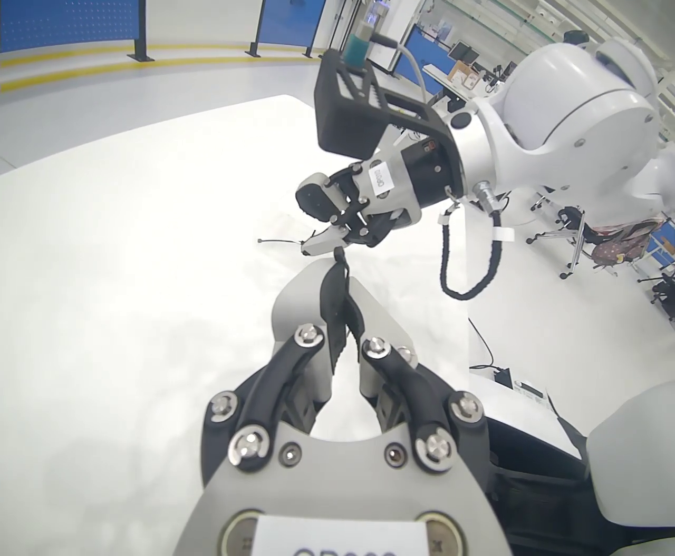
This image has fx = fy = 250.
1. What's the as-the-crow-flies distance from the point at [119, 230] to the point at [180, 179]? Report lengths in mm.
118 mm
2. What's the depth of the point at [131, 509] in this frame? Report lengths in mm.
148 mm
3. Tell me the distance between the camera and the point at [77, 308]. Report lengths in mm.
200 mm
4. In the actual world, the point at [131, 509] is how far from the point at [205, 232]? Report lengths in mm.
260 mm
5. Which is the more distant of the point at [205, 232] and the point at [277, 520]?
the point at [205, 232]
6. Give me the depth of the point at [588, 340]. Report lengths in mm.
1913 mm
7. Depth of the point at [119, 230] from the viewer? Report lengths in mm.
256 mm
